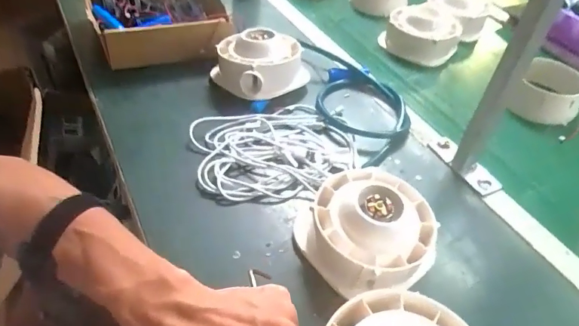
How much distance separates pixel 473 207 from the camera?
540 mm

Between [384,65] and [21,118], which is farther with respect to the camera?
[21,118]

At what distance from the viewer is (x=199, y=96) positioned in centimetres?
65.6

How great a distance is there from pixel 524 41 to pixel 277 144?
31.4cm

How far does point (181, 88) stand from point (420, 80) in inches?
16.30

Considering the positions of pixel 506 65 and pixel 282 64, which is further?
pixel 282 64

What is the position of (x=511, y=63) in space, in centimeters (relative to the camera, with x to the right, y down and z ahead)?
(24.2, -10.9, 46.2)

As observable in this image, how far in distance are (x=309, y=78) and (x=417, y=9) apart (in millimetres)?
314

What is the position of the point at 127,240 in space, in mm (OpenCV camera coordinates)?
(-124, 59, 325)

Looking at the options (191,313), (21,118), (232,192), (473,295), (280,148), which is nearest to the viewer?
(191,313)

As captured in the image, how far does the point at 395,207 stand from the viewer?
431mm

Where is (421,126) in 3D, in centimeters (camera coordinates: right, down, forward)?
(19.7, -5.5, 63.5)

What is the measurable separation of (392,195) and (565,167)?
341 millimetres

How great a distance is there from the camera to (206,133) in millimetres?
594

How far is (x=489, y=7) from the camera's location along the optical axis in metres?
0.89

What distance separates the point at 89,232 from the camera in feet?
1.05

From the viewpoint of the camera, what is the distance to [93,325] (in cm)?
83.5

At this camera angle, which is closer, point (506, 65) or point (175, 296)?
point (175, 296)

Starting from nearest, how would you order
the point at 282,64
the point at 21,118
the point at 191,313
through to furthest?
1. the point at 191,313
2. the point at 282,64
3. the point at 21,118

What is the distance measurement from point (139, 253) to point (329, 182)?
229 mm

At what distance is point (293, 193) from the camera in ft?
1.75

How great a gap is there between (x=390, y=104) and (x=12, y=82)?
1.21 metres

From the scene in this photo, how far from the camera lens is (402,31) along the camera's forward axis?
80.9 cm
